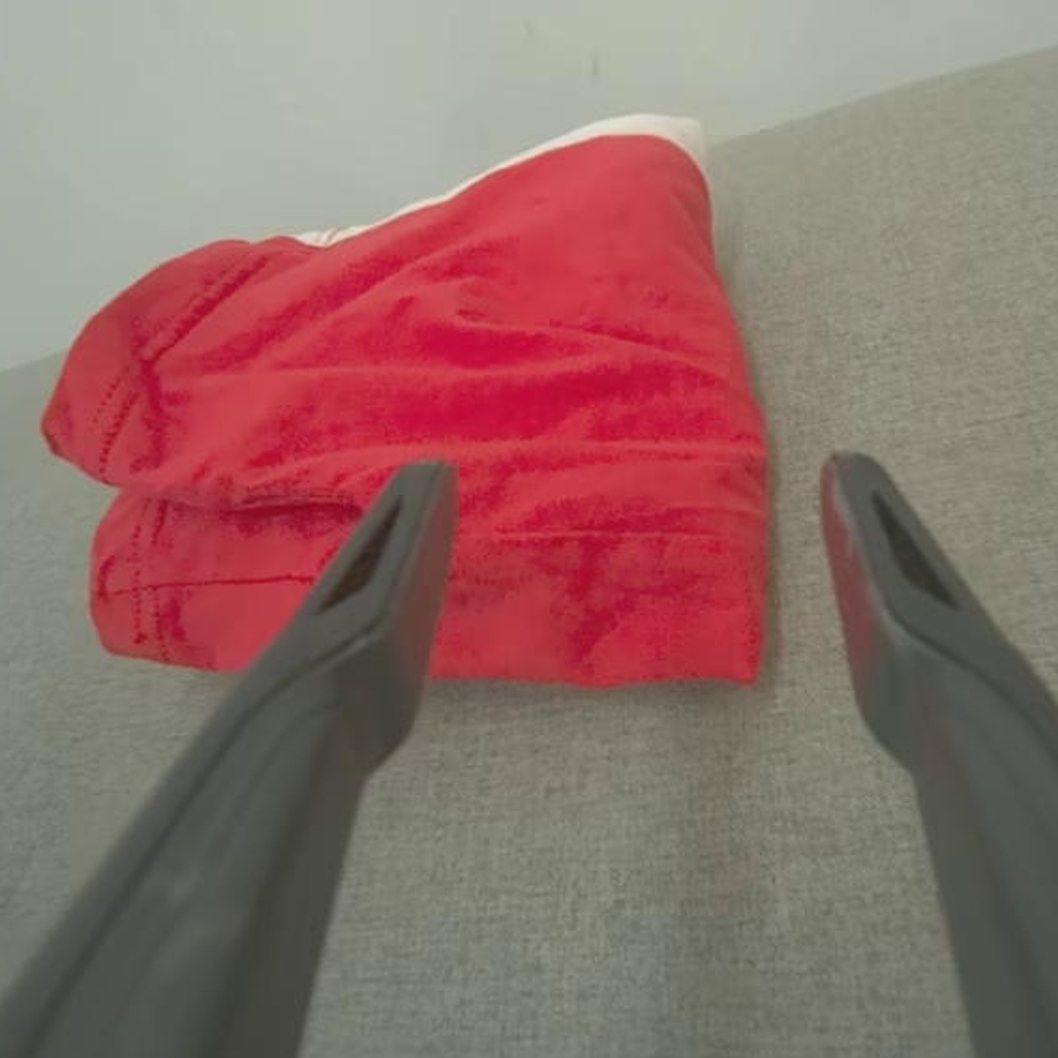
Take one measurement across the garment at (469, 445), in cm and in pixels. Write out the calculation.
Real span ≈ 15.7 cm
Opposite edges: (98, 527), (748, 385)
Span in pixels = √((748 − 98)² + (527 − 385)²) = 665 px
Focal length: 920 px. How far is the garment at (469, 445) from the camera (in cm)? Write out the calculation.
Depth = focal length × real span / span in pixels = 920 × 15.7 / 665 = 21.7 cm
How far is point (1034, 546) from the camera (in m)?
0.18
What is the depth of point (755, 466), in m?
0.20
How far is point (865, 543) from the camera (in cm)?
9.5
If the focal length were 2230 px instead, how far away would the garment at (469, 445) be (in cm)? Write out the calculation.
Depth = focal length × real span / span in pixels = 2230 × 15.7 / 665 = 52.6 cm
